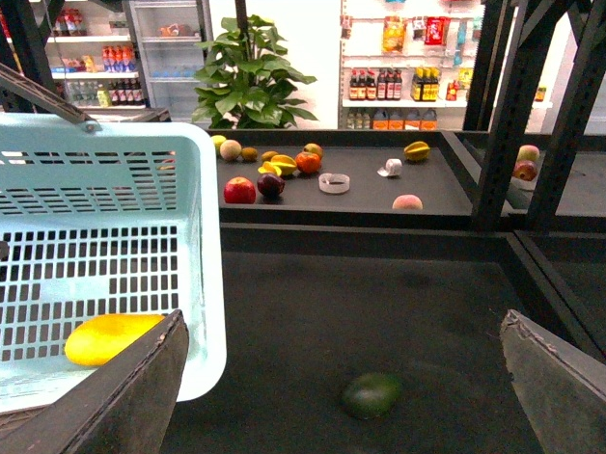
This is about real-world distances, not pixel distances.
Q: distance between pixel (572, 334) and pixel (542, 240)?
0.316 metres

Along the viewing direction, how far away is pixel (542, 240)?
0.863 metres

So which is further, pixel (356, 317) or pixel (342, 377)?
pixel (356, 317)

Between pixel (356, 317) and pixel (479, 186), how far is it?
0.435 metres

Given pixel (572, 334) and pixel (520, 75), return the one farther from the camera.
pixel (520, 75)

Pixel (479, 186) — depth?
0.882 metres

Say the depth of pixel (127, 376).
0.072 metres

